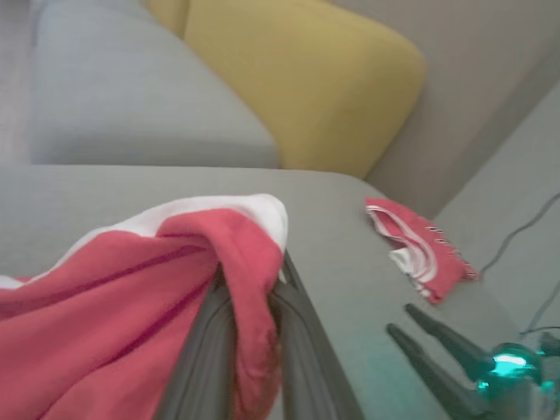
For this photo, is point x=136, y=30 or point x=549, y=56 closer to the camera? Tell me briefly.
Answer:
Point x=549, y=56 is closest.
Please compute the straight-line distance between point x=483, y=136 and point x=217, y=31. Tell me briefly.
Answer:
103.1 centimetres
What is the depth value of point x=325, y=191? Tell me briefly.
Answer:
Roughly 59.2 centimetres.
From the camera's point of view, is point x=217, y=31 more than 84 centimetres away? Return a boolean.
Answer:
true
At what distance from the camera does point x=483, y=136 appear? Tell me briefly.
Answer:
The camera is 79.2 centimetres from point x=483, y=136.
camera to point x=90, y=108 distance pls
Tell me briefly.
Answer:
54.1 centimetres, roughly.
